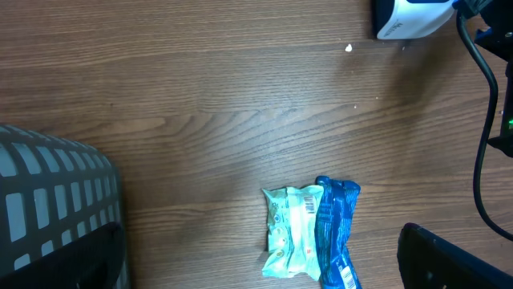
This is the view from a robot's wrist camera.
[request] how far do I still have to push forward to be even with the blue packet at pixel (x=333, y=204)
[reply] 21.6 centimetres
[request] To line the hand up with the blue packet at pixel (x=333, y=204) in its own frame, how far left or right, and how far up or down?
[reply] 10.5 centimetres to the right, 15.9 centimetres down
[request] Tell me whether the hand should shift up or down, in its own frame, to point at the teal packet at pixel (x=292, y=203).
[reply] down
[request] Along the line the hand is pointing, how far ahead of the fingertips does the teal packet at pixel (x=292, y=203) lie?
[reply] 21.2 centimetres
